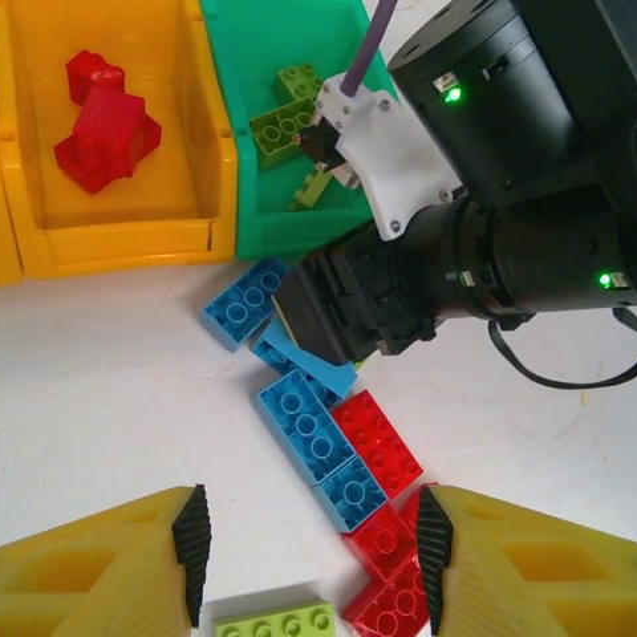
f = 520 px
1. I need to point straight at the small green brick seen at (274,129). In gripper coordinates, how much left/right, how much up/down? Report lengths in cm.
It's 2.5 centimeters left and 3.2 centimeters up in the gripper's frame.
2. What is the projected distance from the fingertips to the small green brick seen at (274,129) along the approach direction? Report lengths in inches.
12.9 inches along the approach axis.
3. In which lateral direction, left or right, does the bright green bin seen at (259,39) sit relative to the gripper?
Hmm, left.
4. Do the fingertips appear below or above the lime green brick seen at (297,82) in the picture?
The fingertips appear below the lime green brick seen at (297,82) in the picture.
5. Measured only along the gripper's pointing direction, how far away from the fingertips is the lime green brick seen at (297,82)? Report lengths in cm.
Estimated 37.0 centimeters.
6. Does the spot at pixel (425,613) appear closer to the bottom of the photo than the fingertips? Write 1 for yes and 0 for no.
1.
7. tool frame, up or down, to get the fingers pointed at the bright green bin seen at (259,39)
In the gripper frame, the vertical direction toward the bright green bin seen at (259,39) is up.
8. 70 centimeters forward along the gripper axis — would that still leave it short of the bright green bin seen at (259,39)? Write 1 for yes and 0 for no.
0
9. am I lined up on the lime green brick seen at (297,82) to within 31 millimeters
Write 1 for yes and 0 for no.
0
